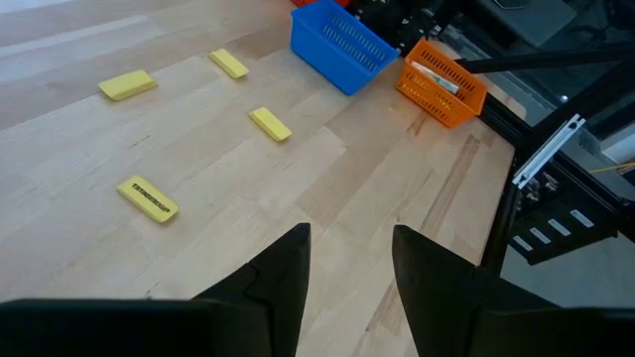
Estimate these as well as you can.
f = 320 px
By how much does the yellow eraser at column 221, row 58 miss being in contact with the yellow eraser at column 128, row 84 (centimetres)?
9.6 cm
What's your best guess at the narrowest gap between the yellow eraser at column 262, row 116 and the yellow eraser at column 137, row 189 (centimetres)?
14.9 cm
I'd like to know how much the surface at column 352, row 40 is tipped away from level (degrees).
77 deg
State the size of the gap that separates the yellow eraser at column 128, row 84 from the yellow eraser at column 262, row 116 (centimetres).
11.2 cm
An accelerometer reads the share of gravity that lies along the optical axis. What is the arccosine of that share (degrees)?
40 deg
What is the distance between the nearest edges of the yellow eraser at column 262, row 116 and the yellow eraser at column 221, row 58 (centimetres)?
6.1 cm
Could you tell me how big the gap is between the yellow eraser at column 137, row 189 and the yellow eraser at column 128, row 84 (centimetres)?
10.3 cm
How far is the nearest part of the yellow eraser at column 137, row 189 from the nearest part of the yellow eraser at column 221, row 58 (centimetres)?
19.8 cm
